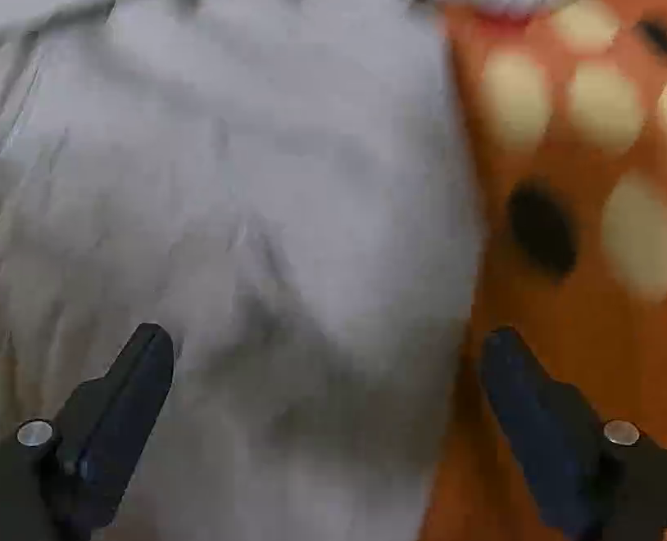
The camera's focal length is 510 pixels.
Query: which one closer to camera, the point at (437, 132) or the point at (163, 345)?
Result: point at (163, 345)
Query: how far away is the point at (170, 323) from the camera in this shot
(Unit: mm) Number only.
Result: 161
Query: Can you estimate how far the point at (556, 183) is from the point at (558, 346) in mm? Number only.
Result: 56
